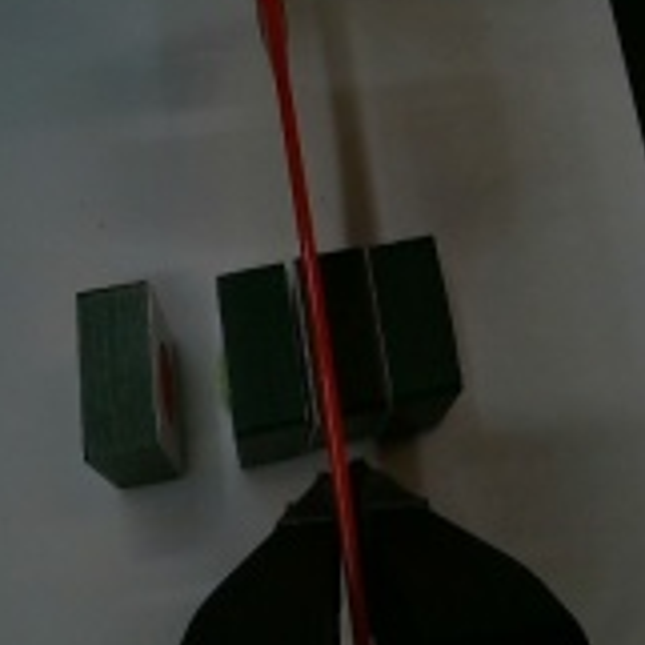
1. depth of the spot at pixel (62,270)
0.198 m
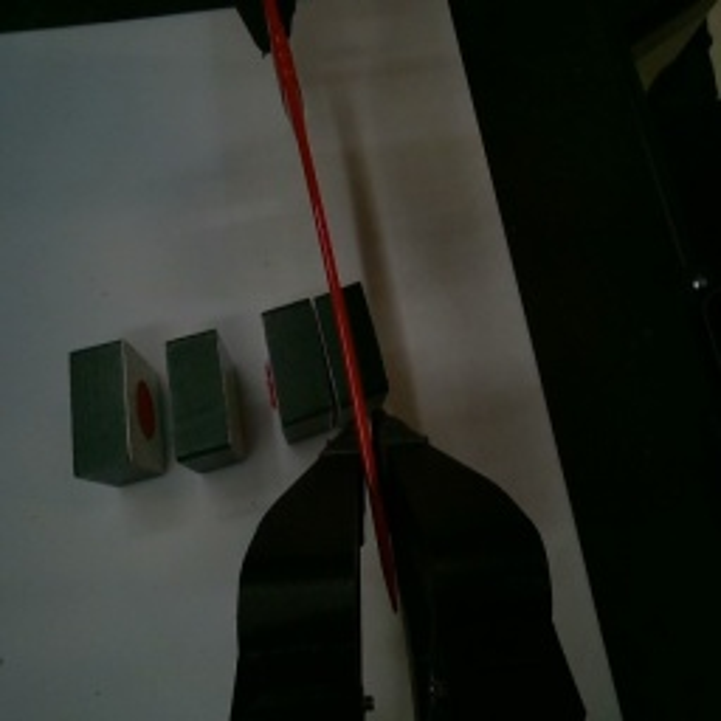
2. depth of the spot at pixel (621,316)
0.202 m
